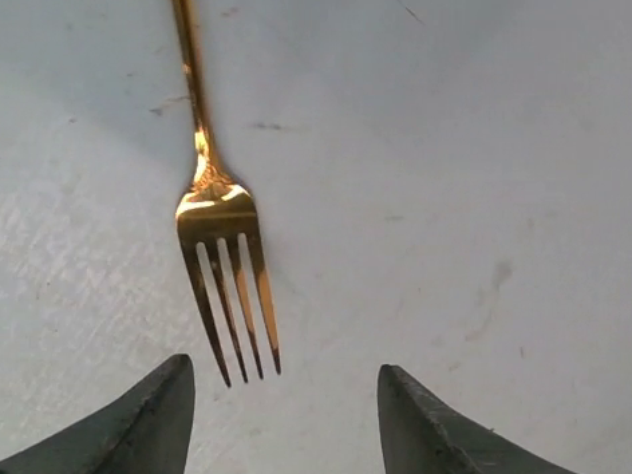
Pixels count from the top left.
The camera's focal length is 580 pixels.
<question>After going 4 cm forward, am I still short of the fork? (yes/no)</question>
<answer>Yes.</answer>
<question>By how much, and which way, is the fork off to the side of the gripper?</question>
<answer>2.1 cm left.</answer>
